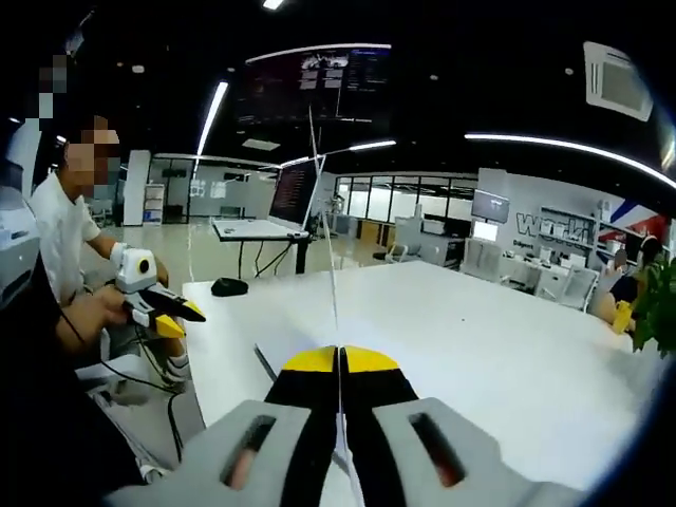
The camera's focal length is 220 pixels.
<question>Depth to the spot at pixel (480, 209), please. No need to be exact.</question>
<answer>Somewhere near 2.57 metres.</answer>
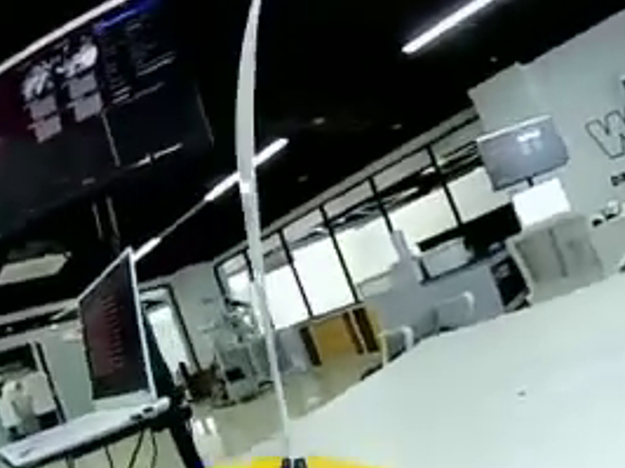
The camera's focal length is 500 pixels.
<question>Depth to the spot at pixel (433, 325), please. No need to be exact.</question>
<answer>Somewhere near 3.14 metres.</answer>
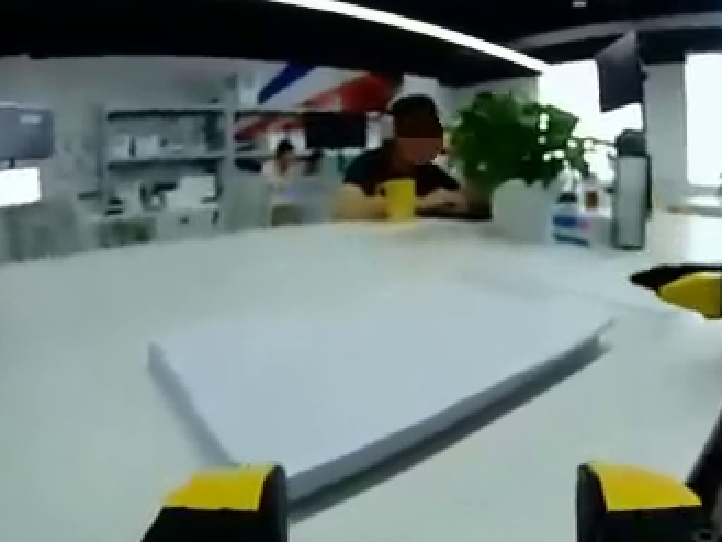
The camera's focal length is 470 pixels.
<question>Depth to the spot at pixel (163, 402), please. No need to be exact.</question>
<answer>Somewhere near 0.28 metres.</answer>
